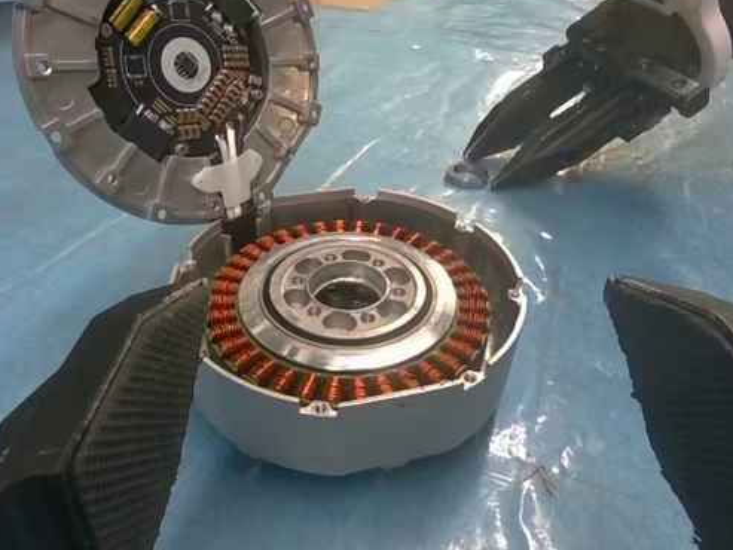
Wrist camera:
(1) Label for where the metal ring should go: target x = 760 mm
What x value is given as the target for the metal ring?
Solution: The target x value for the metal ring is 760 mm.
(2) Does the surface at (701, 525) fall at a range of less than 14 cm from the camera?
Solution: yes
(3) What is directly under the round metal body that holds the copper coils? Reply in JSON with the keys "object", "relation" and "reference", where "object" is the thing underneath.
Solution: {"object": "blue plastic sheet", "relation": "under", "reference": "round metal body with copper coils"}
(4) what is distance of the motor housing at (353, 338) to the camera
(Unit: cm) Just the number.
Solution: 14.7
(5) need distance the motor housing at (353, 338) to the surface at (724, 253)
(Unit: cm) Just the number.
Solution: 19.1
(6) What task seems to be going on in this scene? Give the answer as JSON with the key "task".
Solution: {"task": "assembling or disassembling an electric motor"}
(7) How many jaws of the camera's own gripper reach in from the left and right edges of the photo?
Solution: Two jaws of the camera's own gripper are visible.
